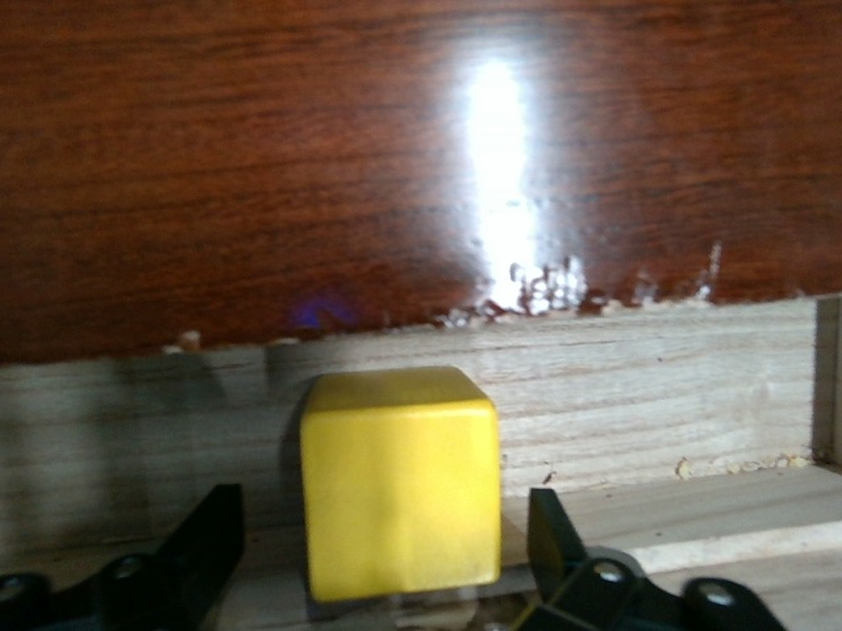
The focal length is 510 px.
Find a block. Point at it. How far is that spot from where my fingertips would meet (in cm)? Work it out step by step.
Where the fingertips would meet: at (390, 502), depth: about 16.4 cm
Block: at (399, 443), depth: about 12.8 cm
Ahead = object depth - fingertip depth = 12.8 - 16.4 = -3.6 cm
Right of the fingertips: about 0.5 cm
Down from the fingertips: about -2.8 cm
Distance = sqrt(ahead^2 + right^2 + down^2) = sqrt((-3.6)^2 + 0.5^2 + (-2.8)^2) = 4.6 cm
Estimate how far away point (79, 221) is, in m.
0.080
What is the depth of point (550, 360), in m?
0.184
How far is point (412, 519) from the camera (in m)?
0.129
